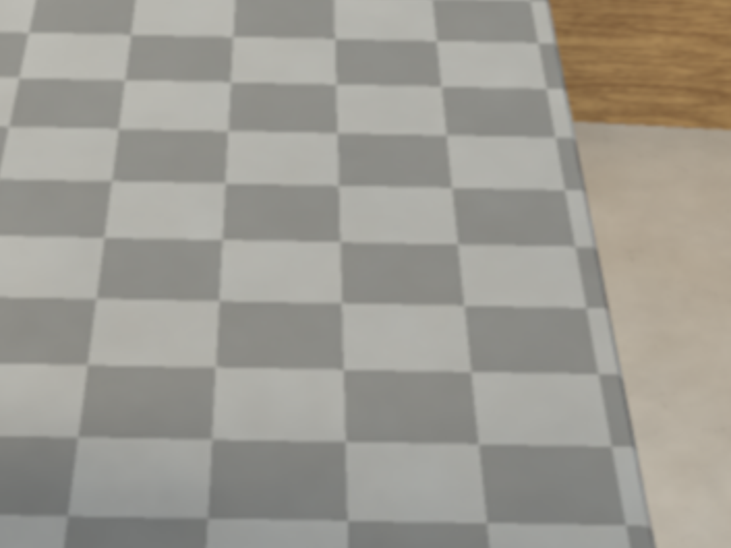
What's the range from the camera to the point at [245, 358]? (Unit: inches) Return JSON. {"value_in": 37.5}
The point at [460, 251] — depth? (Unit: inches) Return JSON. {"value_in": 40.4}
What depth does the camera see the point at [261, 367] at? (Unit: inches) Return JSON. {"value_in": 37.3}
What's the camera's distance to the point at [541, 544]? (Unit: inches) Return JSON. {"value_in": 33.8}
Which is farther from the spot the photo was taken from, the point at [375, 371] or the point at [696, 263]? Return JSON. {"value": "point at [696, 263]"}
